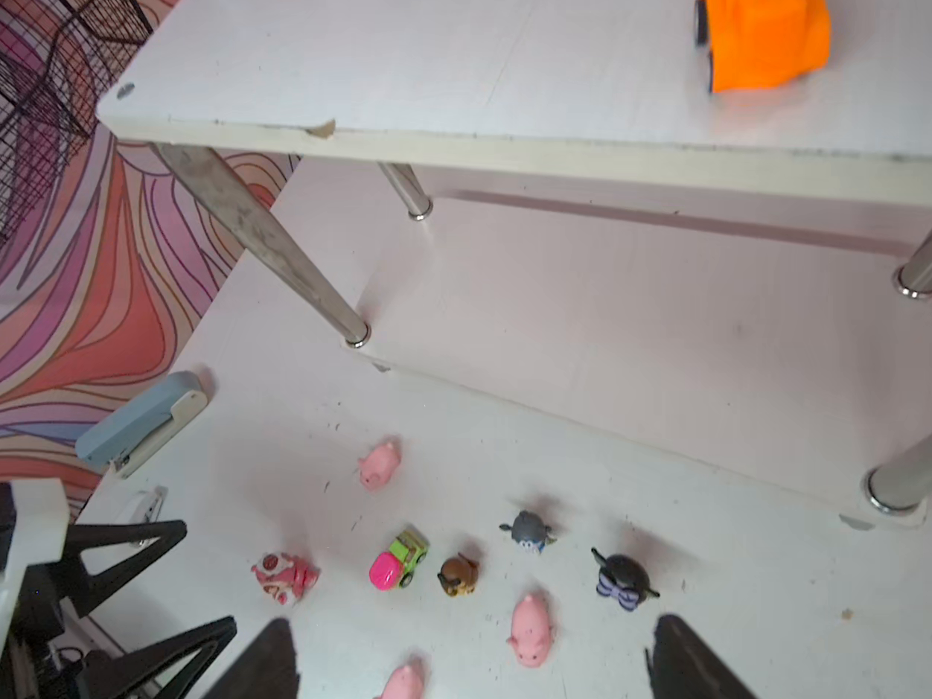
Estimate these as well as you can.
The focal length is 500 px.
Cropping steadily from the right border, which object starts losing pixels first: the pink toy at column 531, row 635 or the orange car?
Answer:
the orange car
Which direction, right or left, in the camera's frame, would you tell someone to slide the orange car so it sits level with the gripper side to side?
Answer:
left
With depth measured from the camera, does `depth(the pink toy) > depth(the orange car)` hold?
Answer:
yes
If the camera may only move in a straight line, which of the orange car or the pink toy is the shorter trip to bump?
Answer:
the orange car
